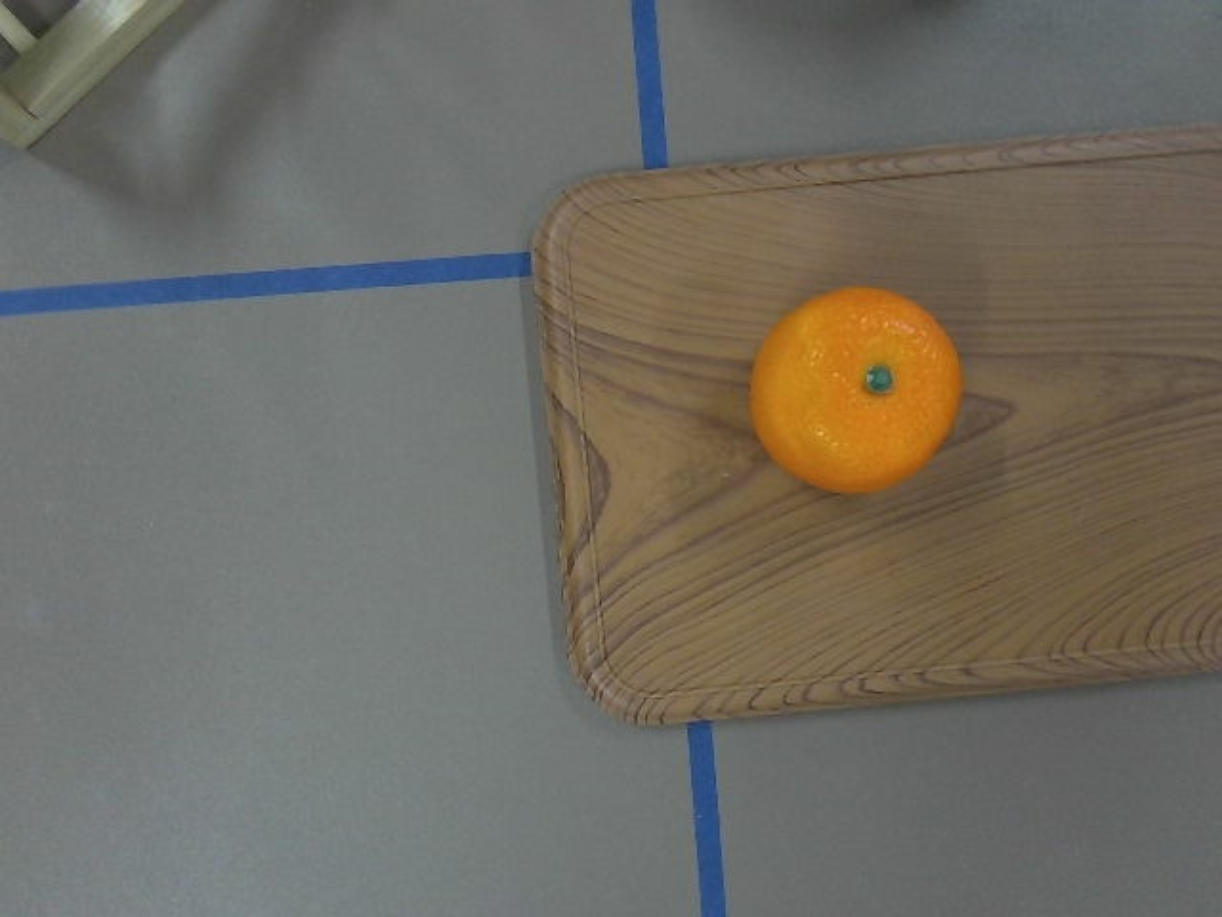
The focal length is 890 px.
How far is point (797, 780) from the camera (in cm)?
35.8
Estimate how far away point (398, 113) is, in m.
0.366
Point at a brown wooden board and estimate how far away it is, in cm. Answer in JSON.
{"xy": [1070, 554], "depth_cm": 35.4}
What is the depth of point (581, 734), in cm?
35.8
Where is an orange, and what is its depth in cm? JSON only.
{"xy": [858, 392], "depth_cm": 30.0}
